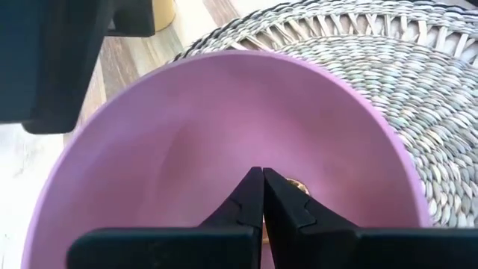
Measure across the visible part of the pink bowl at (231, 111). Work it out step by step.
Physical size ≈ 14.7 cm
Edges: (53, 170), (392, 131)
Apparent size = √((392 − 53)² + (170 − 131)²) = 341 px
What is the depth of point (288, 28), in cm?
24.0
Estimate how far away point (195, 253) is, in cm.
3.7
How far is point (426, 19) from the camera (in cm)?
22.1
